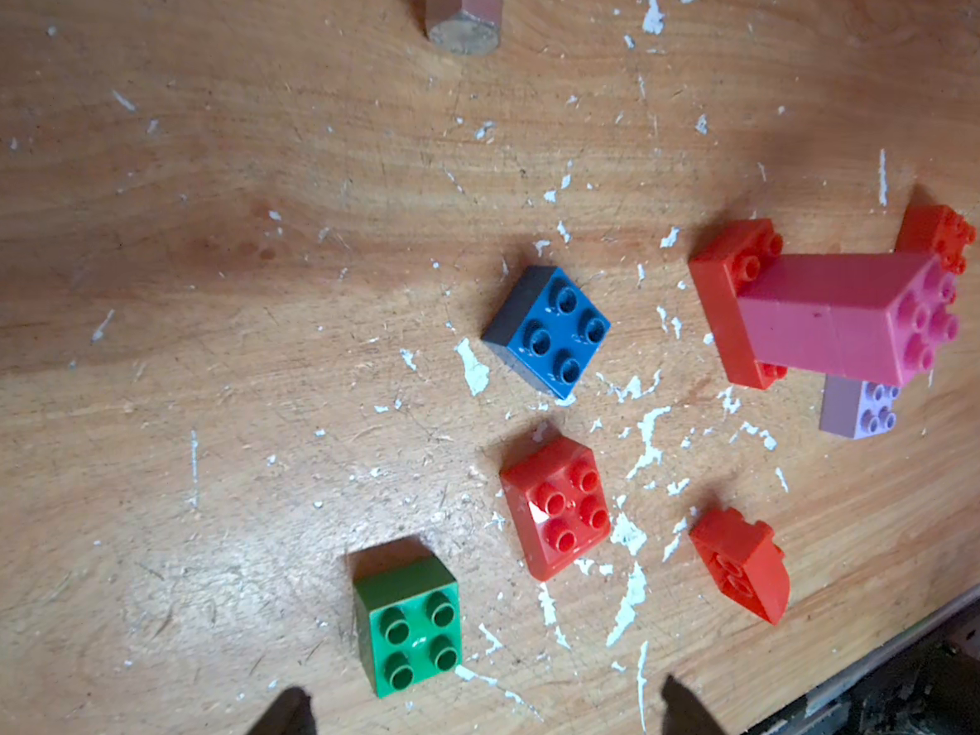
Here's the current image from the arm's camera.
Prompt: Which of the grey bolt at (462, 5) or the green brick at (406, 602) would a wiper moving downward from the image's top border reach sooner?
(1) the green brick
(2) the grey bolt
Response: (2)

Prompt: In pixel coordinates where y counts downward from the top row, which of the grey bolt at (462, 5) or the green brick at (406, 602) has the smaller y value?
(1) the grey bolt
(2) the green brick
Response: (1)

